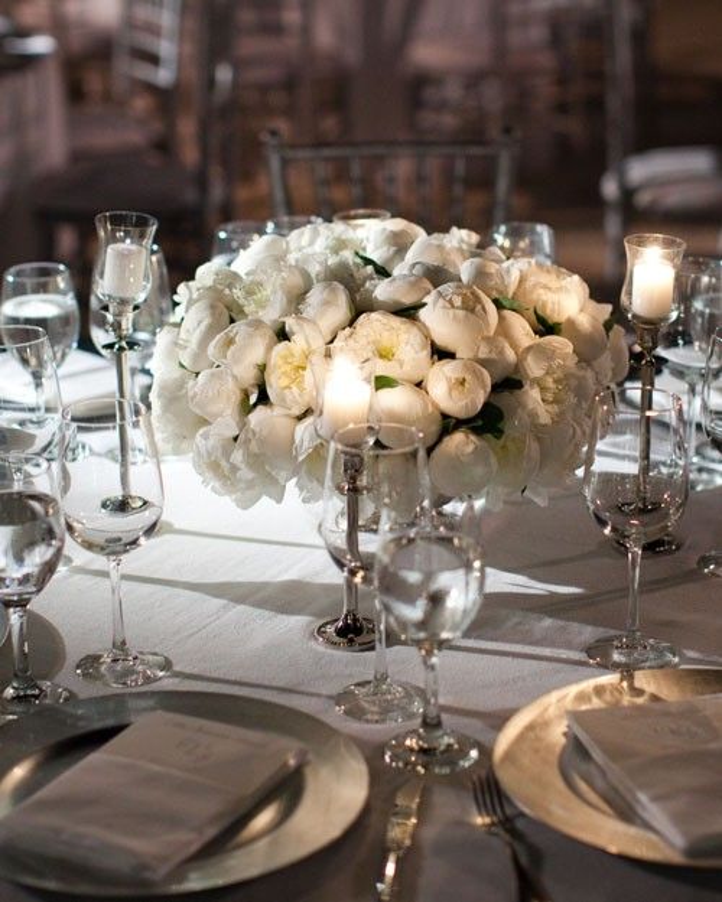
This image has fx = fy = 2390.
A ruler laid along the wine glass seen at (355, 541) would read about 22 cm.
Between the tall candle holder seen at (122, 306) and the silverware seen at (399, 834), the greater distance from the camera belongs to the tall candle holder.
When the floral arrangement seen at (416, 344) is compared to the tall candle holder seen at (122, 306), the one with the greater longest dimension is the floral arrangement.
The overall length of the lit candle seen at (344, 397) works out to 6 cm.
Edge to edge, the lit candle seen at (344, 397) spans 4 cm.
